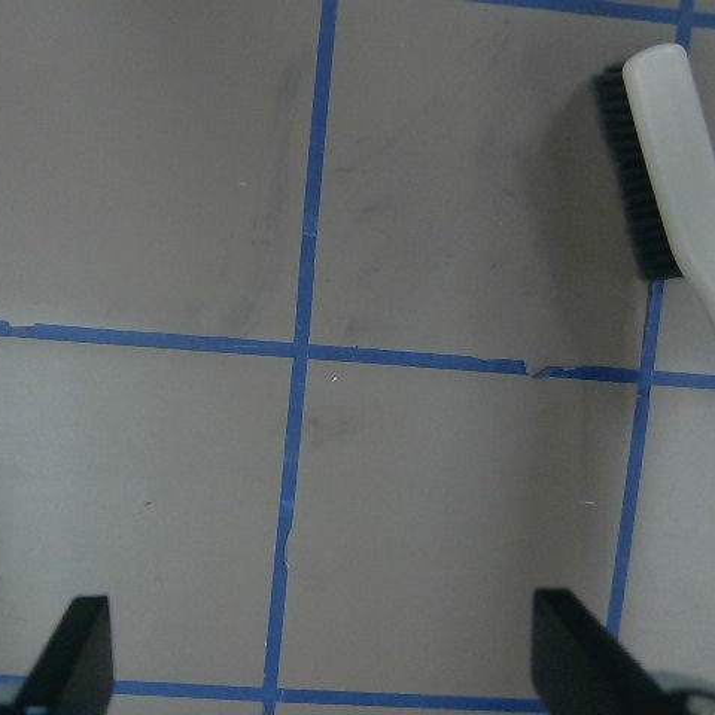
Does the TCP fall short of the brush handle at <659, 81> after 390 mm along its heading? no
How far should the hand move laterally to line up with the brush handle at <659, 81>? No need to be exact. right 219 mm
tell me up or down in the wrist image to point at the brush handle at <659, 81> up
